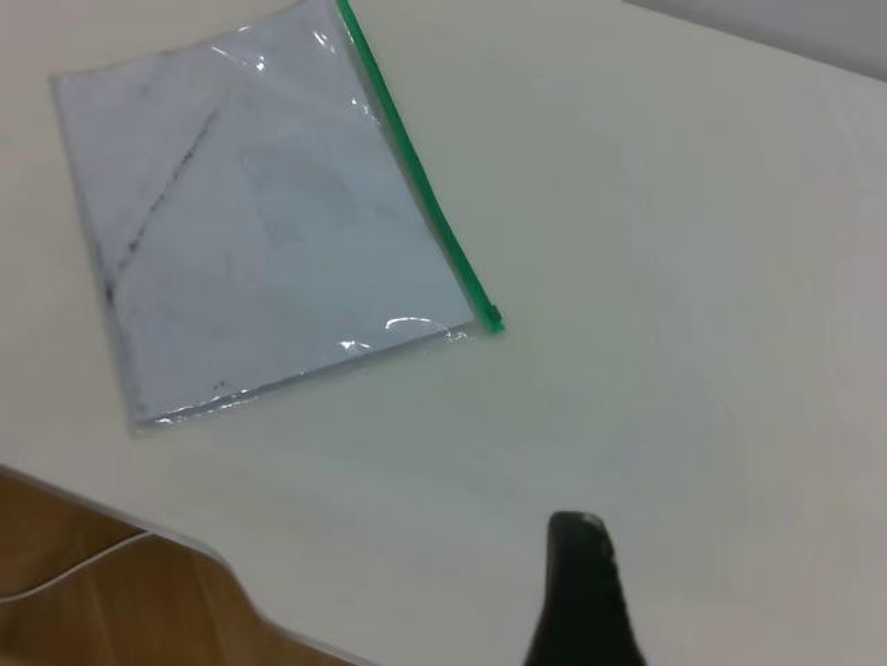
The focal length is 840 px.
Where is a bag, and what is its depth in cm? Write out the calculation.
Pixel: (265, 236)
Endpoints: (93, 257), (397, 161)
Size in the image = sqrt((397 - 93)^2 + (257 - 161)^2) = 319 px
Physical size: about 22.1 cm
Depth = focal length * physical size / size in the image = 840 * 22.1 / 319 = 58.2 cm
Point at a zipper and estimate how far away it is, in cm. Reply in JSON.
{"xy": [420, 181], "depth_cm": 61.5}
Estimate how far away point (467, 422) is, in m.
0.515
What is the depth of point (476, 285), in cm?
56.9
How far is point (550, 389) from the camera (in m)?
0.532
